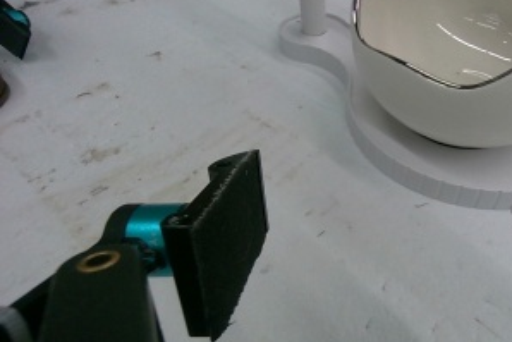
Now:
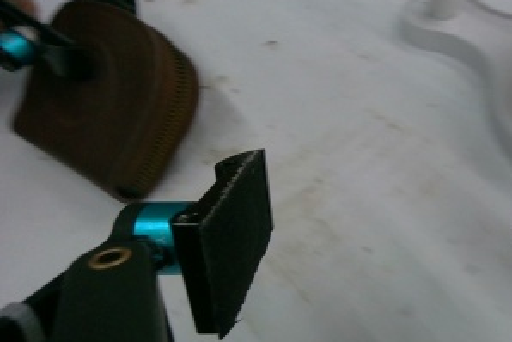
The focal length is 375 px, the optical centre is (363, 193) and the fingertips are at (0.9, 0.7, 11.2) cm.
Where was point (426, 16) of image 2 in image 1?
[299, 32]
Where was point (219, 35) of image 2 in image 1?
[101, 45]
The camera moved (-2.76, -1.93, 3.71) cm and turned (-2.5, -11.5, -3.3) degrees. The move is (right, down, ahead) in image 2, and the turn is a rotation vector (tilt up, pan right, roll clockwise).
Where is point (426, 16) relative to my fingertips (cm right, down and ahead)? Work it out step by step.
In image 1: (299, 32)
Lens distortion: small
Without the rotation = (299, 32) rotated by (2.5, 11.5, 3.3) degrees = (384, 13)
Parallax in x = 384 - 426 = -42 px
Pixels from centre = 384 - 363 = 21 px
Depth = (focal length * move right - pixels from centre * move ahead) / parallax = (375 * (-2.76) - 21 * 3.71) / (-42) = (-1035 - 77.91) / (-42) = -1112.91 / (-42) = 26.5 cm
Right of the camera = (x - centre x) * depth / focal length = (426 - 363) * 26.5 / 375 = 4.5 cm
Down from the camera = (y - centre y) * depth / focal length = (16 - 193) * 26.5 / 375 = -12.5 cm
Offset = (right, down, depth) - fingertips = (4.5, -12.5, 26.5) - (0.9, 0.7, 11.2) = (3.6, -13.2, 15.3) cm
If I closed now, would that point be between the fingertips? no
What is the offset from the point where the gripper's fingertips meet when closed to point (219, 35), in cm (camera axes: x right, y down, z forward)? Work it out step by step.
In image 1: (101, 45)
Lens distortion: small, but there's too little parallax to triangulate reliably
Depth ≈ 29.6 cm
Right of the camera ≈ -11.5 cm
Down from the camera ≈ -12.6 cm
Offset = (right, down, depth) - fingertips = (-11.5, -12.6, 29.6) - (0.9, 0.7, 11.2) = (-12.4, -13.3, 18.4) cm
If I closed now, would that point be between the fingertips? no
